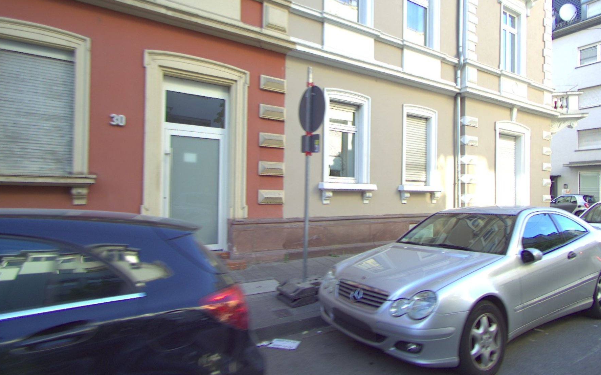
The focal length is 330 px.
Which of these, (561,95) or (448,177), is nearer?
(448,177)

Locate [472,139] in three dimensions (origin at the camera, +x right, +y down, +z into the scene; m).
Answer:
(4.96, -1.35, 9.49)

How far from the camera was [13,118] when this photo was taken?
478cm

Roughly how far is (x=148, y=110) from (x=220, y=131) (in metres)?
1.30

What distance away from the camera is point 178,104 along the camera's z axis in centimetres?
837

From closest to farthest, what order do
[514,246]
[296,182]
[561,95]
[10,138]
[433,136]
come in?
[514,246]
[10,138]
[296,182]
[433,136]
[561,95]

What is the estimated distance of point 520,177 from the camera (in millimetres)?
11006

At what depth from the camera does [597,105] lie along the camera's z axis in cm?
2130

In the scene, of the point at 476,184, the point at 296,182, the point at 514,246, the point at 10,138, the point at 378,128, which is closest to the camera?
the point at 514,246

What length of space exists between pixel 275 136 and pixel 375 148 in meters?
2.72

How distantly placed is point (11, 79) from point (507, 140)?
41.6 feet

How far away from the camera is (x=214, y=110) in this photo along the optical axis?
8461 mm

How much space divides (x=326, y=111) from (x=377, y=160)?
1.77 metres

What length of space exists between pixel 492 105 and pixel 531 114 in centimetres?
244

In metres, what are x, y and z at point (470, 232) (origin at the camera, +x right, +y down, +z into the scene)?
(2.38, 0.60, 4.62)

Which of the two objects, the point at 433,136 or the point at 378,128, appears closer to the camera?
the point at 378,128

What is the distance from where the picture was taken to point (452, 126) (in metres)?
9.50

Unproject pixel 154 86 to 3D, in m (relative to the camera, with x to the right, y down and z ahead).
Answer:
(-2.42, -1.62, 5.58)

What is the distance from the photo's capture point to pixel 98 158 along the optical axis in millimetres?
5168

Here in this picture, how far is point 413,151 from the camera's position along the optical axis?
8.91 m

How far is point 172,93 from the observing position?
7.29m

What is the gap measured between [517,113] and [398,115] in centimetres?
529

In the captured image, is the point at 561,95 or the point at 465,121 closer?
the point at 465,121
